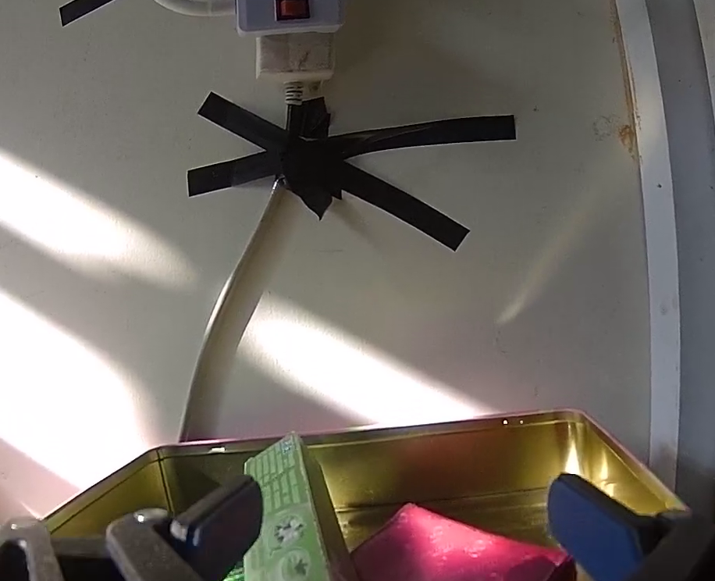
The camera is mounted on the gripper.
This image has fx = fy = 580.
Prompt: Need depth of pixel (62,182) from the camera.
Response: ~38.4 centimeters

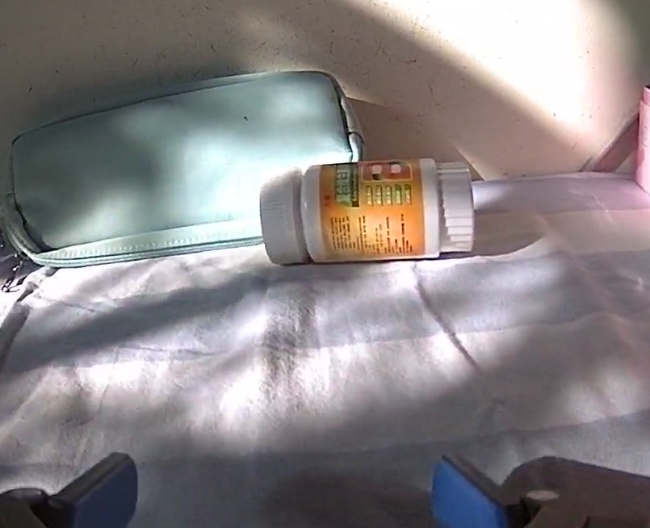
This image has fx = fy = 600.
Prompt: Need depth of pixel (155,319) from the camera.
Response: ~27.4 centimeters

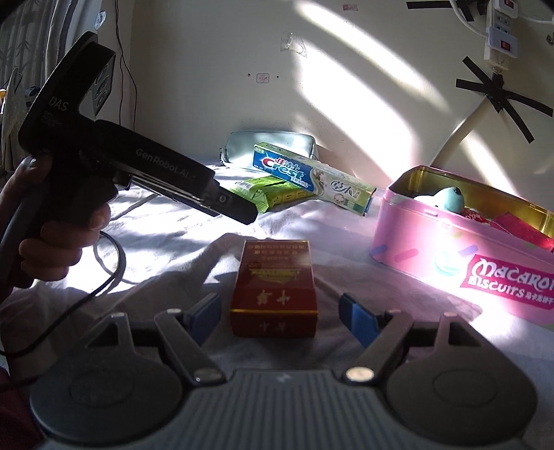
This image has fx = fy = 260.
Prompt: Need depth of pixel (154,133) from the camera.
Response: ~72.0 centimeters

